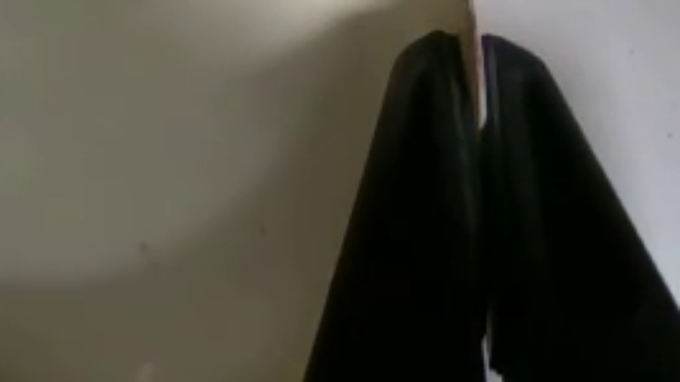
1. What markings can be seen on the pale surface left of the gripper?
A few small dark specks
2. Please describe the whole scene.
Two black, tapered gripper fingers reach up from the bottom of the view, with a thin pale edge between their tips. Behind them is a whitish surface, beige and shadowed on the left and greyer on the right. The picture is dim and a little blurry.
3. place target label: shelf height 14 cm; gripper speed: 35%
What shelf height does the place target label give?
14 cm
4. Find the distance between the point @ x=31, y=64 and the camera. Give it in inches. No need to be exact. Leave out the unit.
7
5. Given the spot at x=133, y=49 and the spot at x=604, y=19, return the one farther from the camera.
spot at x=133, y=49
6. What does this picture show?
It shows two dark gripper fingers close together in front of a pale, mostly plain surface, with a thin light edge between their tips.
